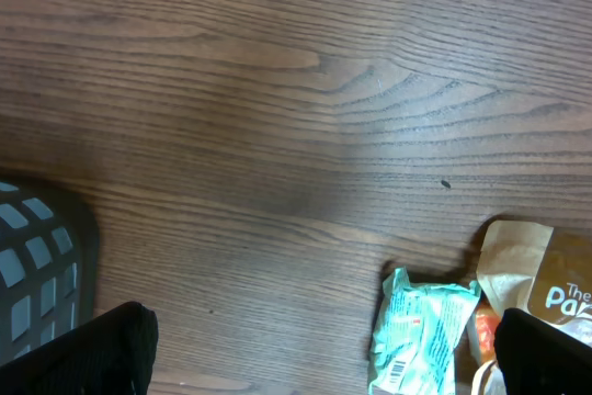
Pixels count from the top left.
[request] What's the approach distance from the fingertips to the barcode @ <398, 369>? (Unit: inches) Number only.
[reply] 4.9
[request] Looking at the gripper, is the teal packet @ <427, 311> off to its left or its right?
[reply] right
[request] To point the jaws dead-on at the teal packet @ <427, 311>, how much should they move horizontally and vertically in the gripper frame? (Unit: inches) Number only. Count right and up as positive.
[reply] (3.1, -4.7)
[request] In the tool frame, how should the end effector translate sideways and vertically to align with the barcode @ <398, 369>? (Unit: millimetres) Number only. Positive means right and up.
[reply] (62, -177)
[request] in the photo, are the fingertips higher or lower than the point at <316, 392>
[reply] higher
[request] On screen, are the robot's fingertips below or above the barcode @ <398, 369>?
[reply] above
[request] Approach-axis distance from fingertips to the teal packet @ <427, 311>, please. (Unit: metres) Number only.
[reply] 0.131
